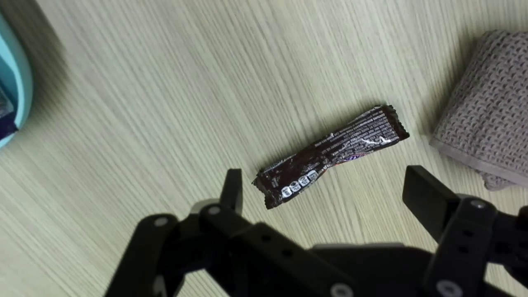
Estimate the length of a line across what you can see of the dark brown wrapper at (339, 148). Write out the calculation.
Actual span ≈ 12.4 cm
Endpoints: (260, 191), (398, 118)
Apparent span = √((398 - 260)² + (191 - 118)²) = 156 px
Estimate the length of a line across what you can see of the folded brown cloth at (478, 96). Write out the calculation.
Actual span ≈ 9.7 cm
Endpoints: (478, 39), (478, 173)
Apparent span = 173 - 39 = 134 px
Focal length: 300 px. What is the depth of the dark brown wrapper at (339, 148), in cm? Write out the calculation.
Depth = focal length × actual span / apparent span = 300 × 12.4 / 156 = 23.8 cm
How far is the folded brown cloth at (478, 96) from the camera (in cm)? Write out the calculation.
Depth = focal length × actual span / apparent span = 300 × 9.7 / 134 = 21.7 cm
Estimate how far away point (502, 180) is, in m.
0.228
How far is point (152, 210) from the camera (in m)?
0.282
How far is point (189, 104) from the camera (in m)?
0.242
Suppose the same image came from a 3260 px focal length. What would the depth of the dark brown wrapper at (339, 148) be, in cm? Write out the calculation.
Depth = focal length × actual span / apparent span = 3260 × 12.4 / 156 = 259.1 cm
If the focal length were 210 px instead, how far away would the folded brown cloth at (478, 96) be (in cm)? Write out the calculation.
Depth = focal length × actual span / apparent span = 210 × 9.7 / 134 = 15.2 cm
